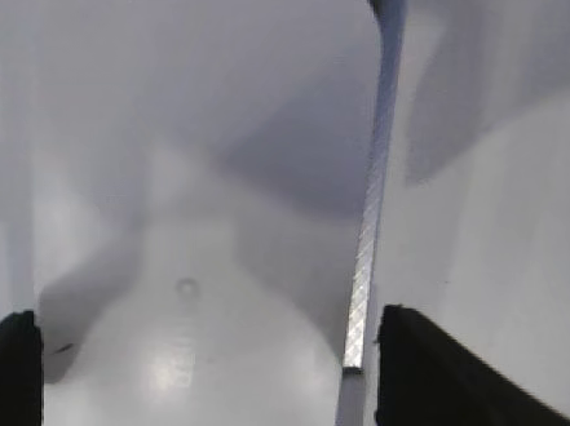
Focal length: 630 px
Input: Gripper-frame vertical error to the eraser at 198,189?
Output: Up 1.2 in.
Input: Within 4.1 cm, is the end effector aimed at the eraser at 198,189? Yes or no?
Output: Yes.
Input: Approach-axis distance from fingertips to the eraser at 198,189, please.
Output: 0.3 in.
